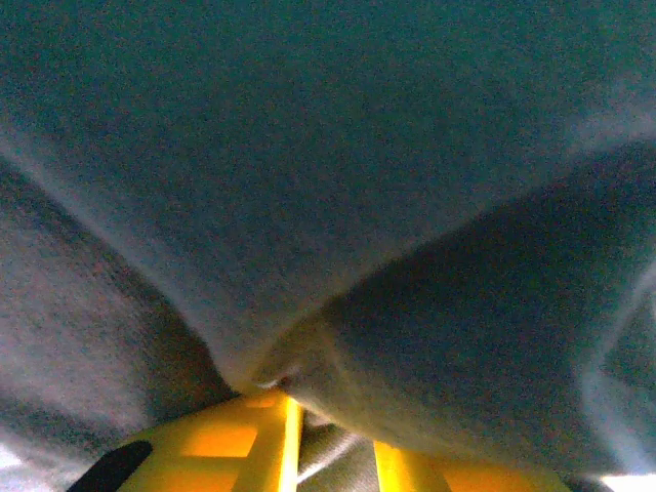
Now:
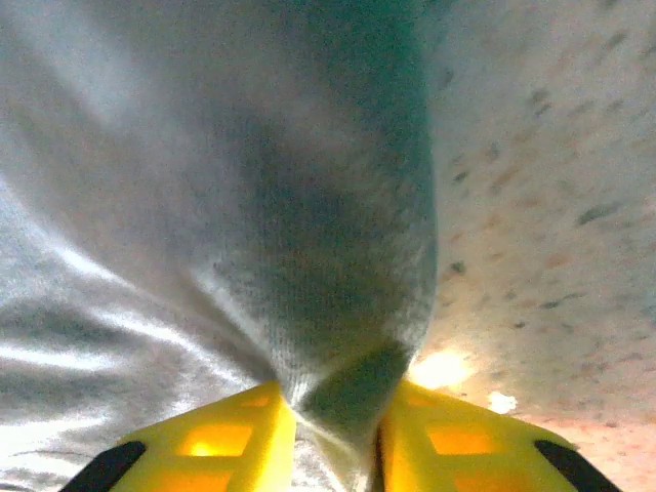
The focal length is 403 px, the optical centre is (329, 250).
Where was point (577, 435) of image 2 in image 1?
out of view
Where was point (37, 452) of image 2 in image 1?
out of view
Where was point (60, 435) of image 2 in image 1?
out of view
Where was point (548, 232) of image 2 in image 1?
out of view
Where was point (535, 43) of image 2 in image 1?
out of view
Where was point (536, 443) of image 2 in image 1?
on the gripper
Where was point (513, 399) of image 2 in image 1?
out of view
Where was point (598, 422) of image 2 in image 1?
out of view
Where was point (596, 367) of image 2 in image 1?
out of view
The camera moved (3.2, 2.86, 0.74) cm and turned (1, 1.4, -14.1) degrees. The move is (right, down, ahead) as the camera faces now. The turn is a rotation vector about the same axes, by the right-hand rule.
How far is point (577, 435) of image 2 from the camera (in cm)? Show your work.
Same point in image 1: out of view, so can't triangulate
Depth by eye ≈ 8.6 cm
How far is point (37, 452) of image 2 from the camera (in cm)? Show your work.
Same point in image 1: out of view, so can't triangulate
Depth by eye ≈ 11.5 cm
